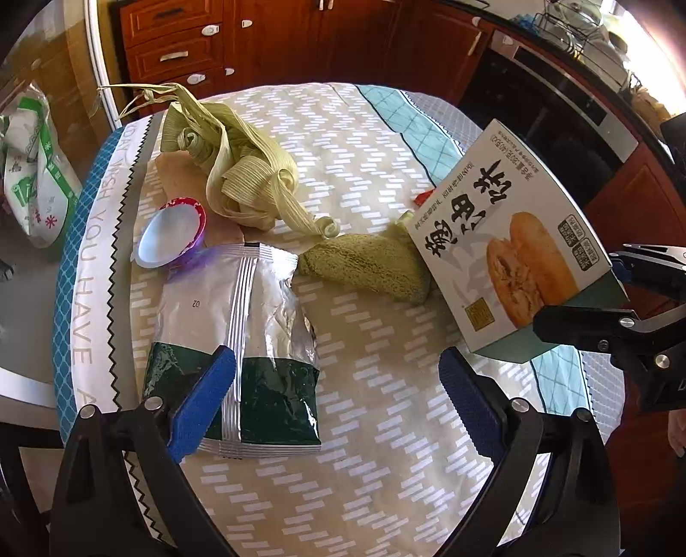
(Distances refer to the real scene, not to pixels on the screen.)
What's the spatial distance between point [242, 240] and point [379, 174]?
14.3 centimeters.

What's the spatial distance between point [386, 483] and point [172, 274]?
18.0 centimeters.

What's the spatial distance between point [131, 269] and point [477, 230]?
23.0 centimeters.

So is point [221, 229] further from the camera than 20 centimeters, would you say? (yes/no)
No.

